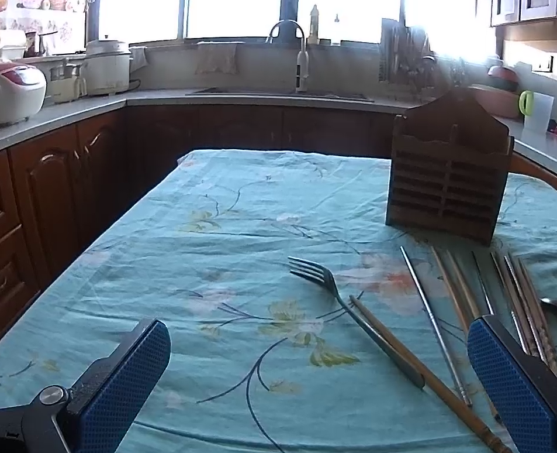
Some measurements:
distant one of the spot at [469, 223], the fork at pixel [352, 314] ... The spot at [469, 223].
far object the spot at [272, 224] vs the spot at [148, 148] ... The spot at [148, 148].
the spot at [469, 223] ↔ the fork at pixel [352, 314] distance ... 9 inches.
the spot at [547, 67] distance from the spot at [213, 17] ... 74 inches.
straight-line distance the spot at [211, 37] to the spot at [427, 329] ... 84 inches.
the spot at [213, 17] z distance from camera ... 75 inches.
